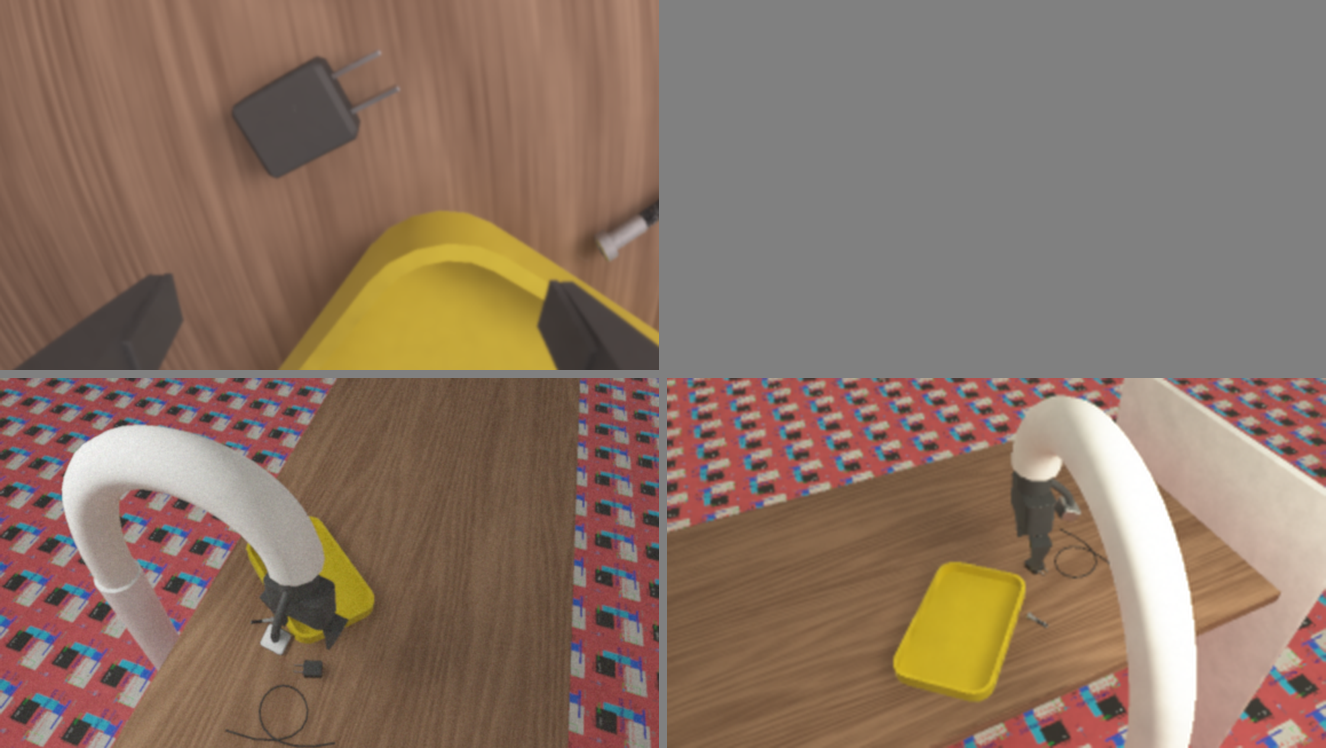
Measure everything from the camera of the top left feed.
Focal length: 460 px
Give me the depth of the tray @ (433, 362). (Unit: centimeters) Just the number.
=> 19.2
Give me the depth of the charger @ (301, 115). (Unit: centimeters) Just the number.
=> 14.0
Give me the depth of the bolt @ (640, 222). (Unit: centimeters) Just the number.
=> 14.8
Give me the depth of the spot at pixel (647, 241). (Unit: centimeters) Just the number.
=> 16.0
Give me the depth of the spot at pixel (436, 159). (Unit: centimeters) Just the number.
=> 15.8
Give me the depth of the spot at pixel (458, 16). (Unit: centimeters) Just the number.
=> 13.8
